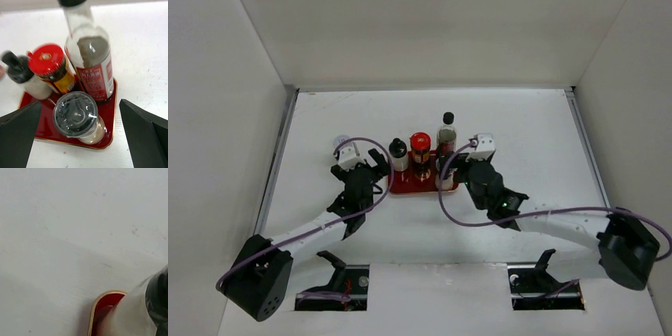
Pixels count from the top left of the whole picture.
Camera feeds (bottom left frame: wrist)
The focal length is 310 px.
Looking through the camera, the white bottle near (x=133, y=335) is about 9.0 in away.
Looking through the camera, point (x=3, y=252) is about 11.6 in away.
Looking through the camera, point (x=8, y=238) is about 12.1 in away.
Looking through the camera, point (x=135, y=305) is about 8.8 in away.
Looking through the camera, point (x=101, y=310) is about 11.3 in away.
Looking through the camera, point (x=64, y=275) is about 12.1 in away.
